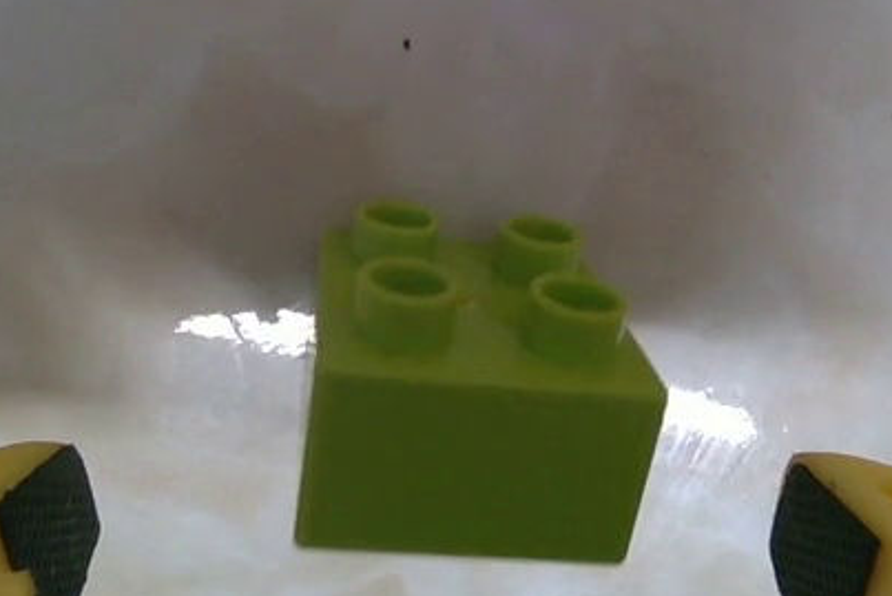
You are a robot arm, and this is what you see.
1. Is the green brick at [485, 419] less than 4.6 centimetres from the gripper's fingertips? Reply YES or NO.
YES
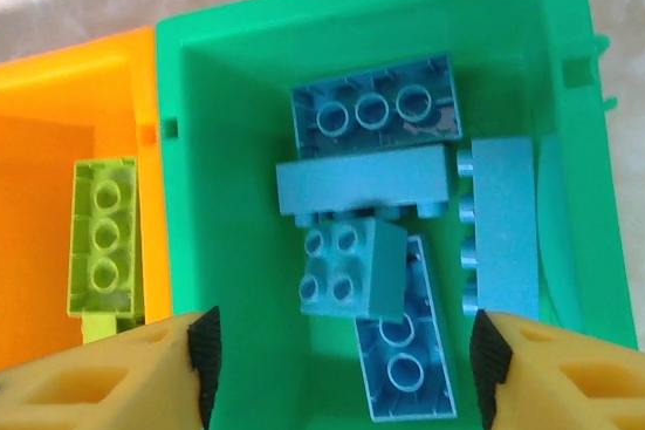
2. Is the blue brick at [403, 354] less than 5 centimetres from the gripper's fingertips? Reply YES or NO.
NO
